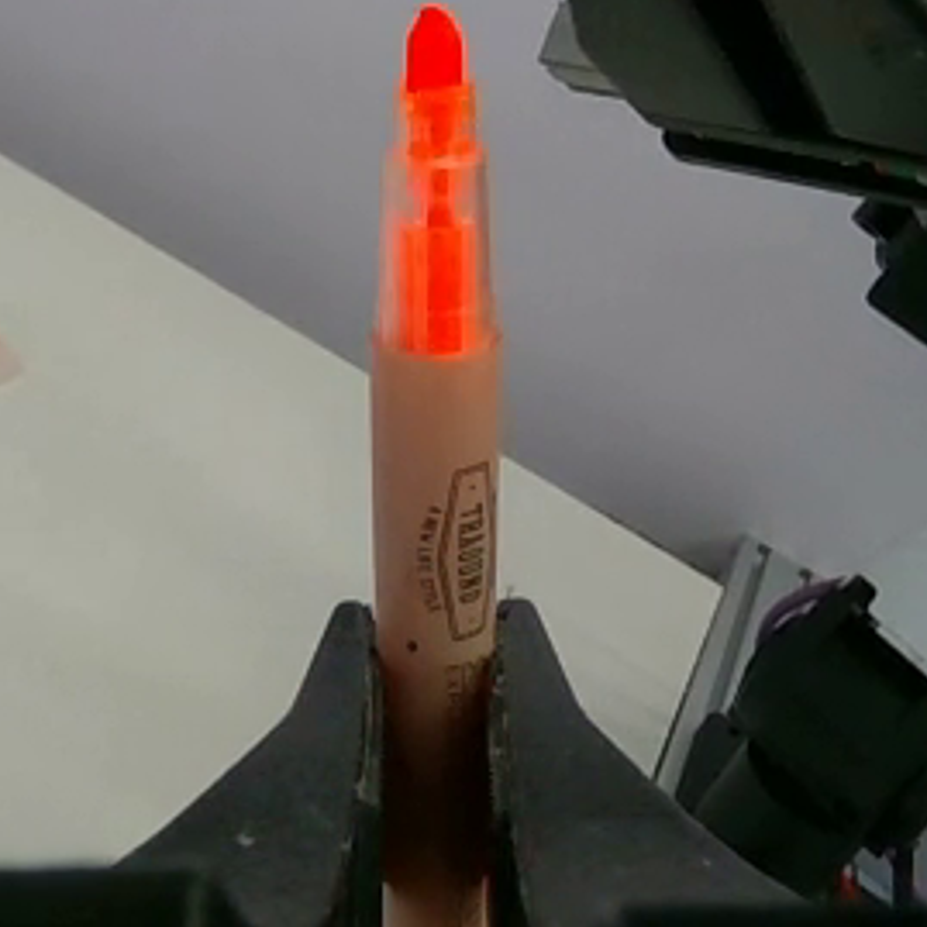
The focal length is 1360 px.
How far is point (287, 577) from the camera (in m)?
0.632
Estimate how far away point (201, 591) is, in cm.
59.8
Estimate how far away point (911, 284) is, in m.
0.257
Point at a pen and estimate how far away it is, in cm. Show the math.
Location: (439, 346)
Edge pixels: (373, 523), (494, 523)
Span in pixels = 494 - 373 = 121 px
True span ~ 1.0 cm
Depth = focal length * true span / span in pixels = 1360 * 1.0 / 121 = 11.2 cm
